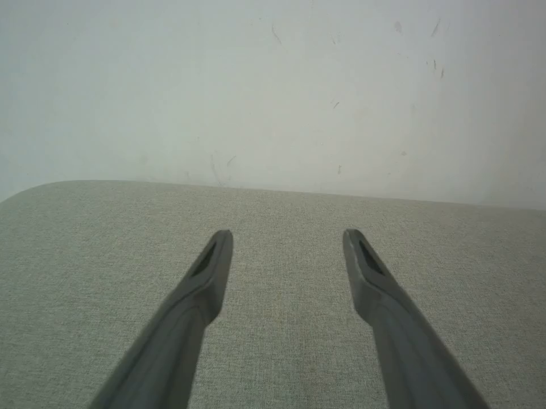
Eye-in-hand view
Prompt: Give me the direct distance from pixel (460, 142) to pixel (412, 250). Answer in cm.
Response: 34.9 centimetres

Prompt: Is pixel (127, 68) out past 90 centimetres from the camera?
Response: nope

Prompt: between pixel (412, 250) and pixel (288, 62) which is further from camera
Response: pixel (288, 62)

Prompt: Which one is deeper in the image, pixel (118, 344) or pixel (220, 144)?
Response: pixel (220, 144)

Prompt: Estimate the distance that separates pixel (118, 344) and pixel (435, 38). Answer in cm.
Response: 58.6 centimetres

Prompt: What's nearer the camera in this picture, pixel (460, 142) or pixel (435, 38)?
Response: pixel (435, 38)

Prompt: If you measured straight from pixel (220, 144) to pixel (127, 68) with a ruler, what would you get? Answer in cm.
Response: 20.4 centimetres

